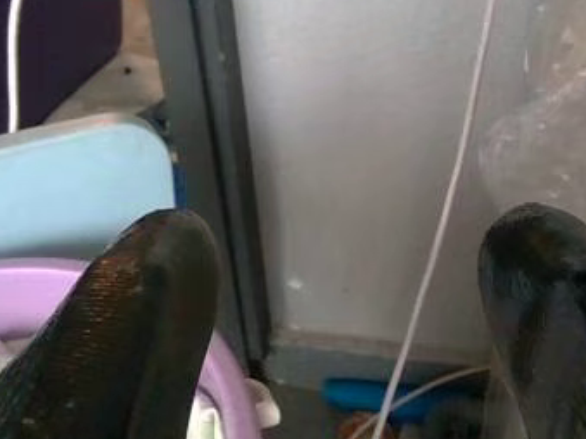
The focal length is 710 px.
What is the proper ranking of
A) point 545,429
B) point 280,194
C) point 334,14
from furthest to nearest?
point 280,194 > point 334,14 > point 545,429

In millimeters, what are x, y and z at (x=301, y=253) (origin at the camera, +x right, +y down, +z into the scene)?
(11, 45, 952)

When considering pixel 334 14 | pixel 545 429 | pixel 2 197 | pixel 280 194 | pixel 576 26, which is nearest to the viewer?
pixel 545 429

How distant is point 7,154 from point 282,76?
42.2cm

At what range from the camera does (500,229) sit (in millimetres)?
105

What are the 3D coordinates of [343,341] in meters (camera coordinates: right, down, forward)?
(0.070, 0.171, 0.999)

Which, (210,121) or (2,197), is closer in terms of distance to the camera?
(2,197)

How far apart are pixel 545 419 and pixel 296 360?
0.95 metres

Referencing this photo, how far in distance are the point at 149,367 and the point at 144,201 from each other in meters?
0.44

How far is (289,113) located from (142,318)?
31.00 inches

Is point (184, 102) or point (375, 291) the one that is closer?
point (184, 102)

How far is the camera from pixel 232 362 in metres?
0.36

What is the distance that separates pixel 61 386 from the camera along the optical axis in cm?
6.3

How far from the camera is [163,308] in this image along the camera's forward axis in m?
0.07

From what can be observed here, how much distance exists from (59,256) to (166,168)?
9.6 cm

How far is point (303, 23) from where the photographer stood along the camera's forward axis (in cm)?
77.9

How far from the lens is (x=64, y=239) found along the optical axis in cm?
48.8

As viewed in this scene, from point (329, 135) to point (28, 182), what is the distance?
449 mm

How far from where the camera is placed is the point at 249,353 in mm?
1021

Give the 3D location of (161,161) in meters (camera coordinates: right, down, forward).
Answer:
(-0.092, -0.041, 0.494)

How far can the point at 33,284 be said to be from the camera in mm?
445

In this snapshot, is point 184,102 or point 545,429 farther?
point 184,102

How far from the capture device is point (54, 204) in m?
0.48
